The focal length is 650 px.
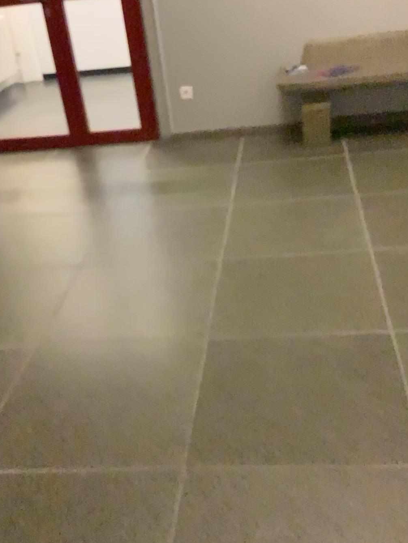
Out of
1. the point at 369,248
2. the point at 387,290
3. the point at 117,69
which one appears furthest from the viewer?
the point at 117,69

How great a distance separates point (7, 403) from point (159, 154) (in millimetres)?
2696

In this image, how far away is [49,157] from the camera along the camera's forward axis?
4820 mm

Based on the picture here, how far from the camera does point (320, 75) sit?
13.8 ft

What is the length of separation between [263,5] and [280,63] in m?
0.39

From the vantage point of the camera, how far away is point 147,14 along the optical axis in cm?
454

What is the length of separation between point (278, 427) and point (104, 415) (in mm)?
585

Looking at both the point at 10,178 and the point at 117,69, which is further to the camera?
the point at 117,69

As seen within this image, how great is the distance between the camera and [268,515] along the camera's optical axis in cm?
171

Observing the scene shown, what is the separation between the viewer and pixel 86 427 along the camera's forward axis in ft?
6.98

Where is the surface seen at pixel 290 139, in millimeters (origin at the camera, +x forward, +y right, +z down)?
(4578, 601, -923)

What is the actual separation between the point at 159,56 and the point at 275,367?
3052 millimetres

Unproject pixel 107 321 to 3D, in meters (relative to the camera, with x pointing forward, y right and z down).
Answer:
(2.69, -0.40, 0.21)

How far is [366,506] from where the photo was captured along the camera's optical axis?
5.57ft

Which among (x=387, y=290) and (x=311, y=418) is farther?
(x=387, y=290)

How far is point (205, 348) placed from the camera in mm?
2434

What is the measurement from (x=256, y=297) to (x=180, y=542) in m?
1.25

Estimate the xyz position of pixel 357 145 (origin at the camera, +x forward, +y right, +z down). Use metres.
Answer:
(4.29, 1.00, -0.83)

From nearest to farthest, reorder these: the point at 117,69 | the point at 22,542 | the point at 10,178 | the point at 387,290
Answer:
the point at 22,542
the point at 387,290
the point at 10,178
the point at 117,69

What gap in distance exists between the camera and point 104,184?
13.8 feet

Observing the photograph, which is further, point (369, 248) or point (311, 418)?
point (369, 248)

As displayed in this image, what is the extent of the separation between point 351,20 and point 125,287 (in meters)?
2.63

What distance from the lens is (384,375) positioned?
2164 millimetres
